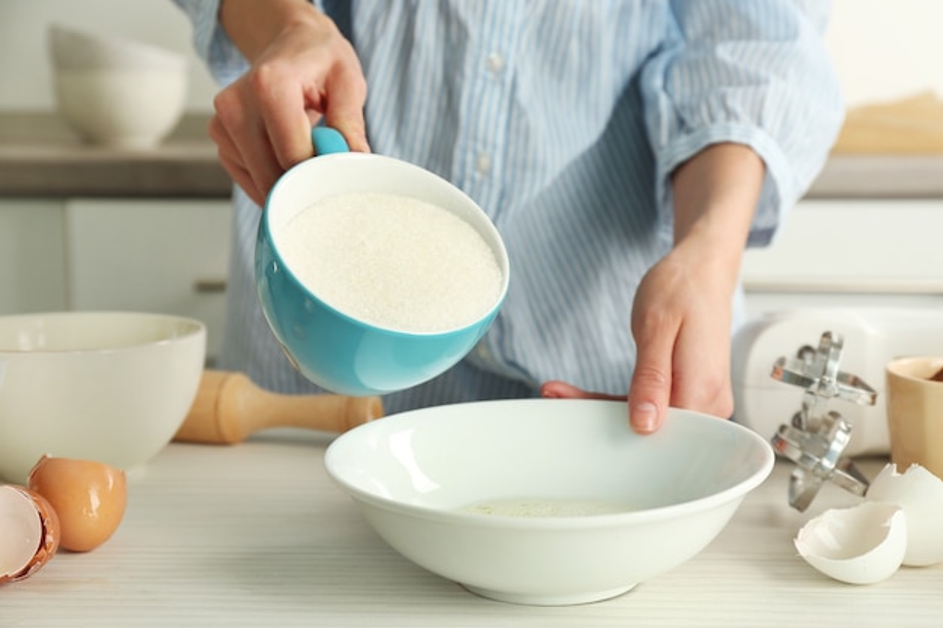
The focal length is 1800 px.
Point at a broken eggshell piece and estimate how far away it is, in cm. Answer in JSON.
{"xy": [856, 542], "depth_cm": 80.4}
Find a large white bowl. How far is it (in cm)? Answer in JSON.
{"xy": [543, 481], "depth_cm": 87.1}
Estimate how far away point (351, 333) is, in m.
0.779
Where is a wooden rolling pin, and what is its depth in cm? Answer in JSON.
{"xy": [265, 410], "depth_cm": 101.5}
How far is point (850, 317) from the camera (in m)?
1.005
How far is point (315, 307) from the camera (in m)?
0.777
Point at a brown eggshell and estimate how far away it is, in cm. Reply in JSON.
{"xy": [82, 499], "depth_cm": 81.4}
